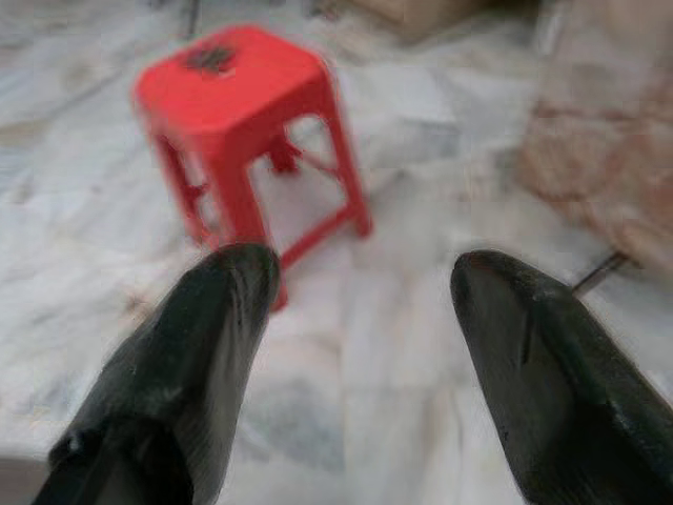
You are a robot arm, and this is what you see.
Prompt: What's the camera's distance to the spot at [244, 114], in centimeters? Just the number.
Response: 58.3

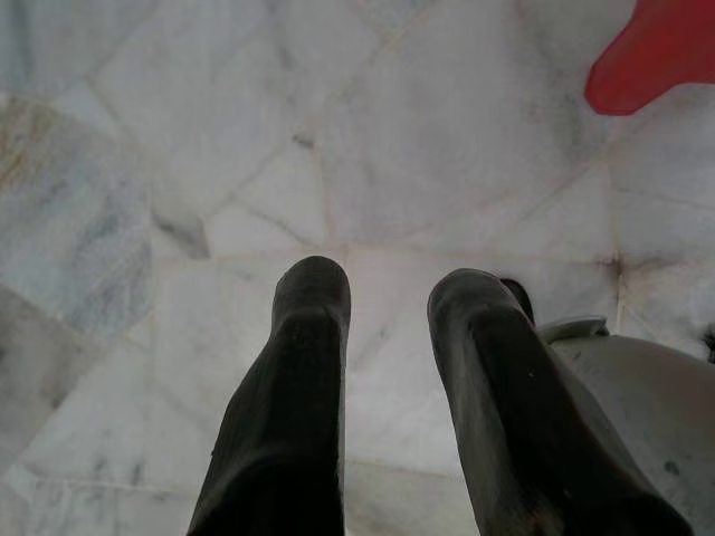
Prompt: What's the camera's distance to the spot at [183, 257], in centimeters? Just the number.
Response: 69.2

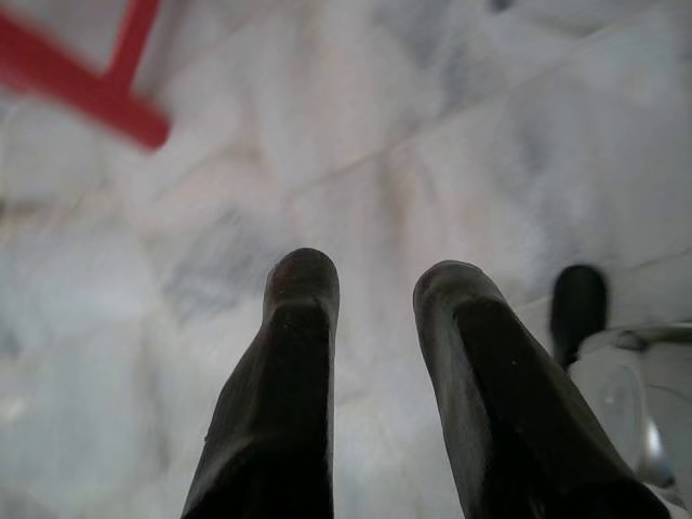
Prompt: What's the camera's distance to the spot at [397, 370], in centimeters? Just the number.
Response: 63.1

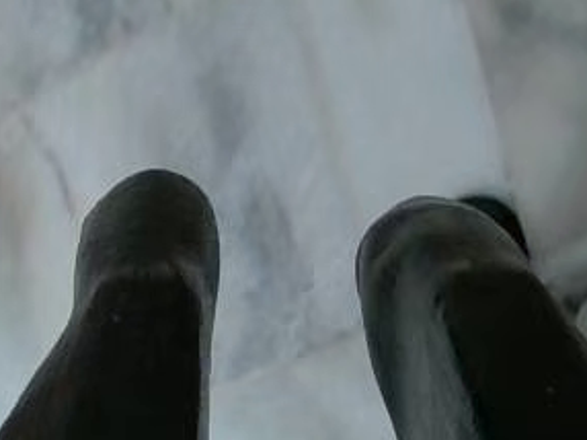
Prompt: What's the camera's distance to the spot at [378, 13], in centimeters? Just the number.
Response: 62.7

